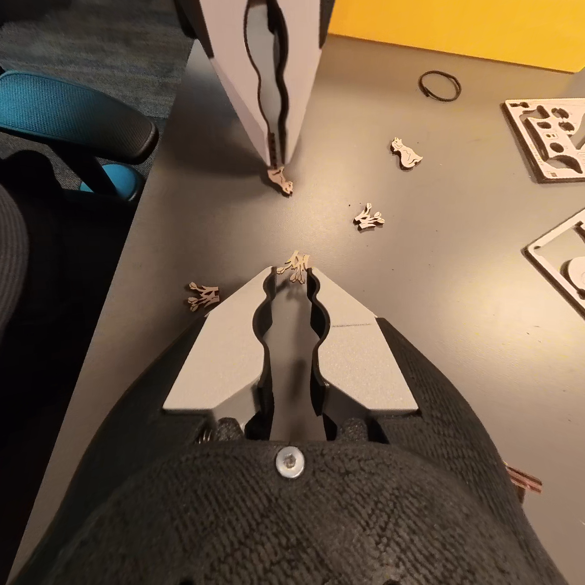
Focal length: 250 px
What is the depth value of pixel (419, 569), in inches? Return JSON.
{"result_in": 1.5}
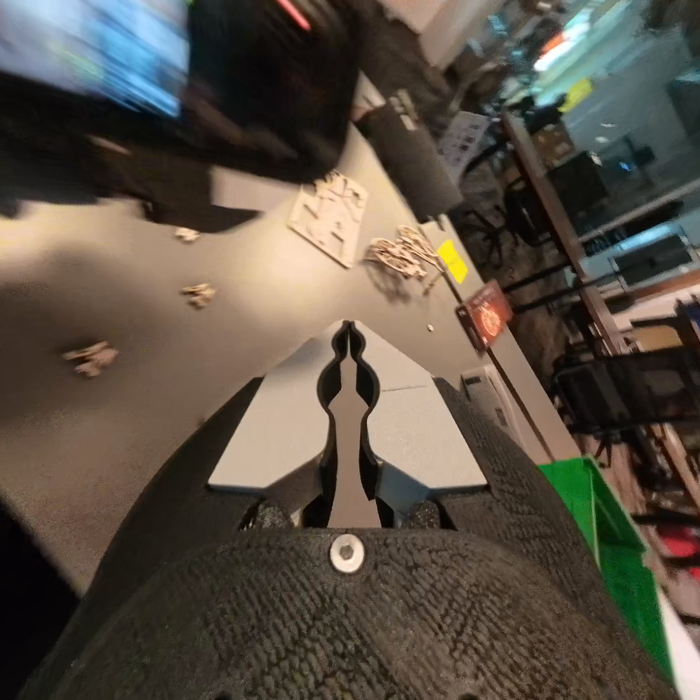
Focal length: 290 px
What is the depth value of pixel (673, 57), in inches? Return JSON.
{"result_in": 152.6}
